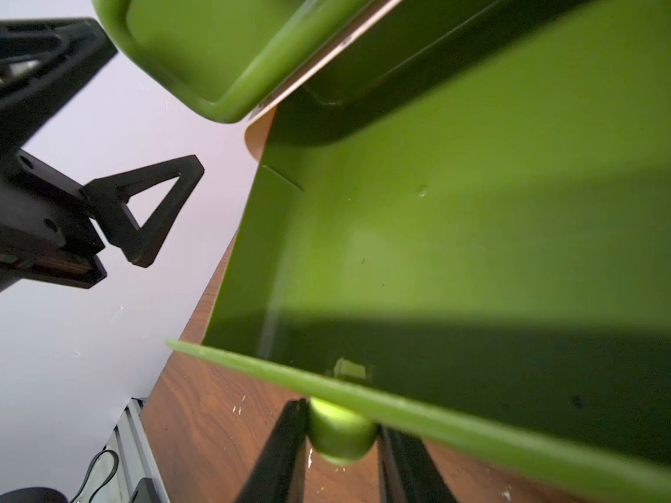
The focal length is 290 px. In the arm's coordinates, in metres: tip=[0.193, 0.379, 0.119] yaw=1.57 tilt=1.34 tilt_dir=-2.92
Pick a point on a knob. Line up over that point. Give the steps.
Knob: pixel (339, 440)
Where the gripper would land: (461, 468)
Offset right in the image ≈ 0.009 m (measured parallel to the ground, though from here the point appears left of the landing spot)
Offset up in the image ≈ -0.009 m (measured parallel to the ground, though from here the point appears above the landing spot)
Image right, in the arm's axes = (cos(yaw), sin(yaw)) = (cos(1.57), sin(1.57)) = (0.001, 1.000)
Image up, in the arm's axes = (-sin(yaw), cos(yaw)) = (-1.000, 0.001)
Move = offset right · image right + offset up · image up = 0.009 · (0.001, 1.000) + (-0.009) · (-1.000, 0.001) = (0.009, 0.009) m
New position = tip + move = (0.193, 0.379) + (0.009, 0.009) = (0.202, 0.388) m
Length of the move = √(0.009² + 0.009²) = 0.013 m
Lined up to begin with (within 0.02 m)? 0.013 < 0.02, so yes
